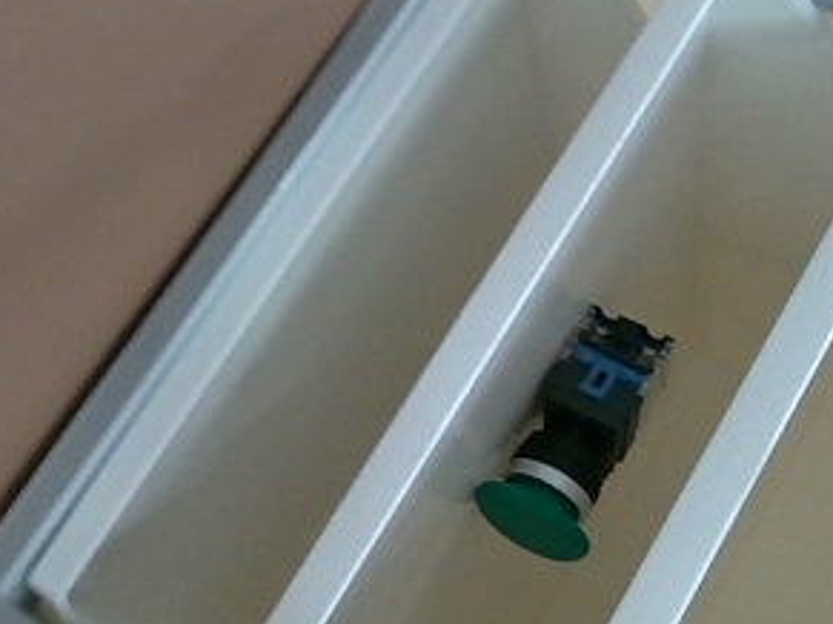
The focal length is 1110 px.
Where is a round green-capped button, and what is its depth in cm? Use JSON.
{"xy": [579, 427], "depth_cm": 35.7}
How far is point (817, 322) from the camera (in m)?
0.256
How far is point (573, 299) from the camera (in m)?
0.337
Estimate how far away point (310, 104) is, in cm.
32.2
